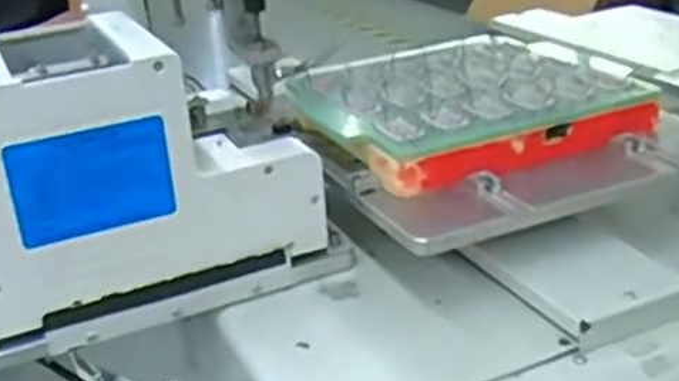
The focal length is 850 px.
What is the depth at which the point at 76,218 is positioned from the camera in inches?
17.70

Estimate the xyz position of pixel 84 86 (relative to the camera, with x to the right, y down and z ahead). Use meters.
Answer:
(-0.130, -0.053, 0.428)

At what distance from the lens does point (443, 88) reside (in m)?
0.582

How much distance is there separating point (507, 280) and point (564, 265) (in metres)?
0.034

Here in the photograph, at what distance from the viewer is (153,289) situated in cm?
48.7

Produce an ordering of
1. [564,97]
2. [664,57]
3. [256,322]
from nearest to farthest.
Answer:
1. [256,322]
2. [564,97]
3. [664,57]

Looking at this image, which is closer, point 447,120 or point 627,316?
point 627,316

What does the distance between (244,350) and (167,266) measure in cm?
6.5

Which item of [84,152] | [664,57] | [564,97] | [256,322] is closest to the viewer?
[84,152]

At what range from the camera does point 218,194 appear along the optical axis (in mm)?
483

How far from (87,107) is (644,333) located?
316 mm

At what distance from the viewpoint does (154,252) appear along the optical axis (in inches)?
18.83

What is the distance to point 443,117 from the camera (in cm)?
53.8

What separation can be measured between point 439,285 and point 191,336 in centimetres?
16.5

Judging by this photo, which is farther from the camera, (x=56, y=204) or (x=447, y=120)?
(x=447, y=120)

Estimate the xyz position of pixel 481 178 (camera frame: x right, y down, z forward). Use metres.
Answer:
(0.084, -0.007, 0.508)

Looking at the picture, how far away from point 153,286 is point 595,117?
0.293 meters

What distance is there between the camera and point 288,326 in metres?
0.487

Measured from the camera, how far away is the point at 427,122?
0.528m

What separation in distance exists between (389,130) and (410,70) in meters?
0.123

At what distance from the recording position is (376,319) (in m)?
0.490

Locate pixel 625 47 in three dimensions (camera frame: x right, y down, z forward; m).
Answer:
(0.332, -0.166, 1.001)
